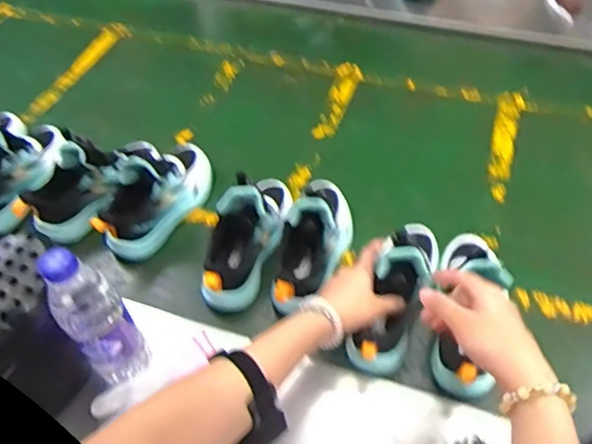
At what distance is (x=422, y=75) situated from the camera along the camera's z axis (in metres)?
1.189

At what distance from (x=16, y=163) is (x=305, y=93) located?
492 mm

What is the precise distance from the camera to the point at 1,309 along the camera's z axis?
1.704 ft

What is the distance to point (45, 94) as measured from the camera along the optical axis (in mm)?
983

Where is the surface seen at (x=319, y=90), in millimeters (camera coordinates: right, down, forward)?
(44, -242, 975)

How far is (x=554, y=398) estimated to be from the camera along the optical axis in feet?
1.259

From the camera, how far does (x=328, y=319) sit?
0.566 m

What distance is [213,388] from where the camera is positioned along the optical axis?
1.535ft

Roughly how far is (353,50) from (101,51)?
0.526 metres

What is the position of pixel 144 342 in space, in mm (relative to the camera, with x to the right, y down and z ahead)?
(-180, 143, 628)

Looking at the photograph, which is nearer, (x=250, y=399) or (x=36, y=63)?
(x=250, y=399)

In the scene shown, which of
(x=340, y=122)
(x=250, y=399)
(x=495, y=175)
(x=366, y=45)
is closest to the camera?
(x=250, y=399)

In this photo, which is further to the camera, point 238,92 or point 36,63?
point 36,63

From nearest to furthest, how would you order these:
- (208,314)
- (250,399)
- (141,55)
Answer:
(250,399), (208,314), (141,55)

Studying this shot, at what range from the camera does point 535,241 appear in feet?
2.632

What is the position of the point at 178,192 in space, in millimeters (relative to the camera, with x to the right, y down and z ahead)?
(-171, -43, 776)

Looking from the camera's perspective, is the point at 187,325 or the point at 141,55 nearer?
the point at 187,325

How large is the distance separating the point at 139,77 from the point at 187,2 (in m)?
0.338

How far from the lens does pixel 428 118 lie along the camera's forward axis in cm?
95.4

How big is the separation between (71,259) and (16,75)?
78.9 centimetres

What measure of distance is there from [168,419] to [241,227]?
12.03 inches

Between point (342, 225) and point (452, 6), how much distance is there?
84.2cm

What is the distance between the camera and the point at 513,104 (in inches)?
37.06
